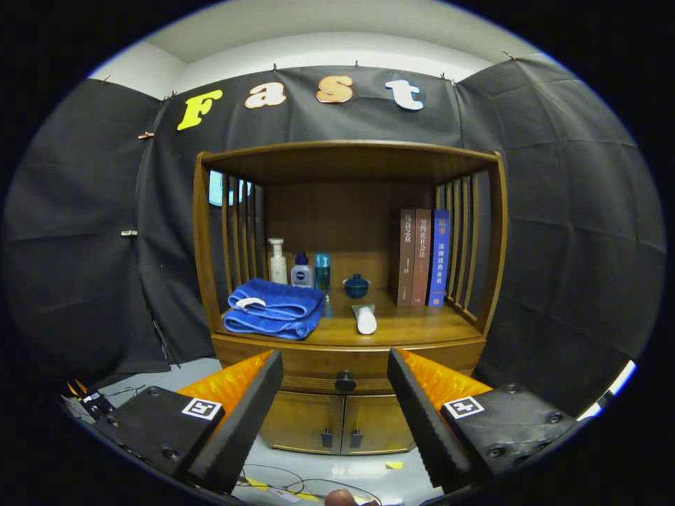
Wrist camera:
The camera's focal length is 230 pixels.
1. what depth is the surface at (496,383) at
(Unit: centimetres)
72.6 centimetres from the camera.
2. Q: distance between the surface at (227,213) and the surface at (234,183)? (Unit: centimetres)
Close to 10.3 centimetres.
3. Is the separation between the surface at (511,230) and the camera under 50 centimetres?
no
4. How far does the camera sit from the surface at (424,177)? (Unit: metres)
It's roughly 0.550 metres from the lens.
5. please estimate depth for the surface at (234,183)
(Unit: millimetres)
The surface at (234,183) sits about 503 millimetres away.
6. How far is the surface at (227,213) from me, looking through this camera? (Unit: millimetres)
Its depth is about 471 millimetres.
